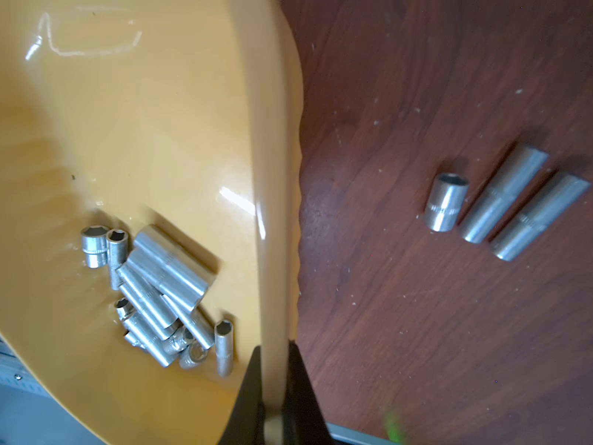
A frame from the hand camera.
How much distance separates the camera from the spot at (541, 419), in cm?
about 24.3cm
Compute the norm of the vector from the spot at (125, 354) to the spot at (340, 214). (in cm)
about 21.2cm
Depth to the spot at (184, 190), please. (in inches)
about 5.6in
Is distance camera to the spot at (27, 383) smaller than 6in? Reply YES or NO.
NO
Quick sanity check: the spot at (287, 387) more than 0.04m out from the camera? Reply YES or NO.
YES
